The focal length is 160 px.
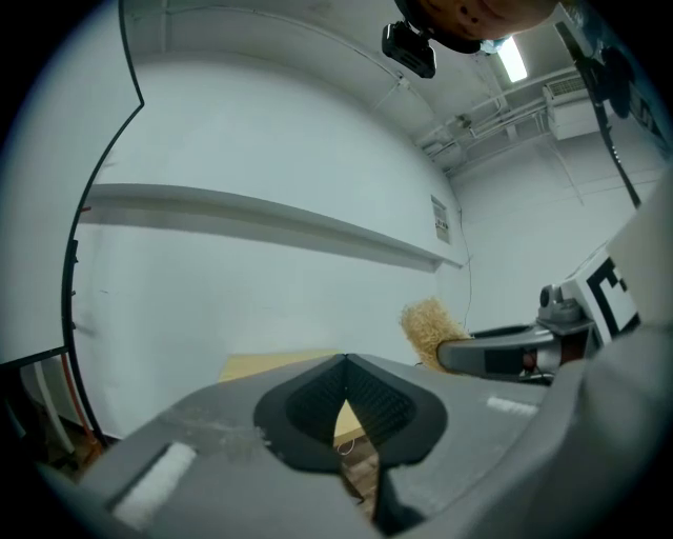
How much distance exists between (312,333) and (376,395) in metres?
0.847

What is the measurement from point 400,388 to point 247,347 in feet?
2.779

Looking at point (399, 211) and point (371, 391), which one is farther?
point (399, 211)

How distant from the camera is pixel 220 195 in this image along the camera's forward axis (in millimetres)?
574

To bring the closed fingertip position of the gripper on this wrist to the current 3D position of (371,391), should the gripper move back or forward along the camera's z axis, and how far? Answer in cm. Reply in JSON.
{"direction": "back", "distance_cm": 3.1}

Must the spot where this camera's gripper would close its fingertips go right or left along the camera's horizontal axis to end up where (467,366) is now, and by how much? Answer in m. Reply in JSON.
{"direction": "right", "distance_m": 0.102}

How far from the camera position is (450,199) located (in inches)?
70.39

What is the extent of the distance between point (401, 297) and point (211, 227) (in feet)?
4.451

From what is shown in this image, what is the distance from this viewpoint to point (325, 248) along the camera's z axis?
95.0 centimetres

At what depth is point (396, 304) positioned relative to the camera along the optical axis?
3.986ft

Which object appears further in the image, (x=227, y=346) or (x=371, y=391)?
(x=227, y=346)

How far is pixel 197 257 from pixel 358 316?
0.968m

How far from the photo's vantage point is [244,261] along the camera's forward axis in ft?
2.367

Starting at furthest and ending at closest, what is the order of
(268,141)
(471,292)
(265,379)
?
(471,292) > (268,141) > (265,379)

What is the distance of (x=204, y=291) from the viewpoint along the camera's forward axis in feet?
2.014

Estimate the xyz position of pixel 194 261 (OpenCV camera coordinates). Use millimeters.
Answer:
(-685, -53, 597)

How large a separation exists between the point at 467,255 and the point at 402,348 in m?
1.536

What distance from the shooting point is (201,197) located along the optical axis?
0.562 m

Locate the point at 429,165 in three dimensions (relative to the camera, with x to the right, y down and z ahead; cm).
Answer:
(113.1, -133.9, 160.7)

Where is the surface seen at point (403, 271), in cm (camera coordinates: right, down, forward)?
(54.6, -1.5, 129.4)

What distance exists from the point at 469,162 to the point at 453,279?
5.502 feet

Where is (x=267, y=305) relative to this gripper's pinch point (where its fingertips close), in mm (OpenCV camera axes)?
(-370, 114, 648)

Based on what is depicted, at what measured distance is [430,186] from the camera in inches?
59.01

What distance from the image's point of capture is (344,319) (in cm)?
96.8

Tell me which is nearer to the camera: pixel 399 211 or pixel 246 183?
pixel 246 183

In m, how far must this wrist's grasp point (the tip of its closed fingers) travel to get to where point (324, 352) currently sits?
0.792

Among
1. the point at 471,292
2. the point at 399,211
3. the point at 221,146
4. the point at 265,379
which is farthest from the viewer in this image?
the point at 471,292
